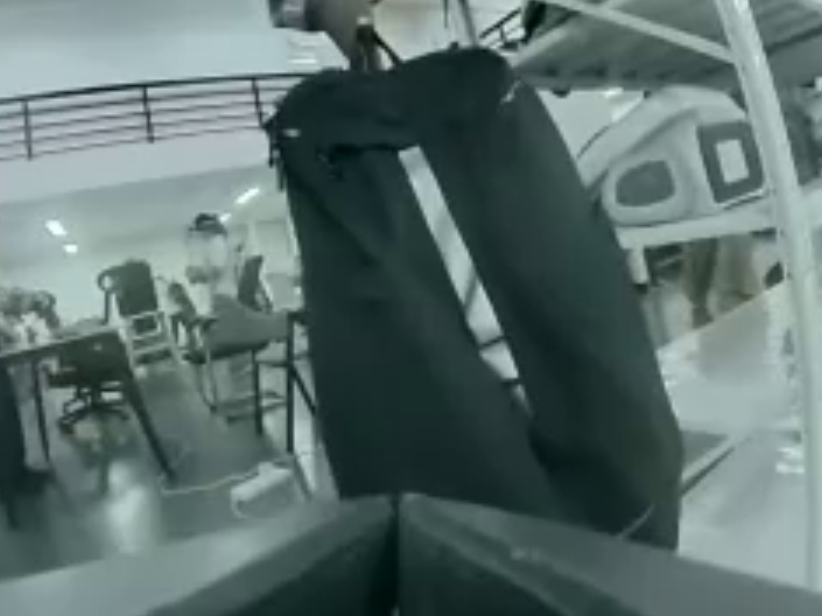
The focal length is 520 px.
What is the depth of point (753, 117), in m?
0.657
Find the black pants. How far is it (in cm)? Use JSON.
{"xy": [452, 306], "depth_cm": 44.6}
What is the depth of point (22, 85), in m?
5.042
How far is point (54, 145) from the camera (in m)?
5.166
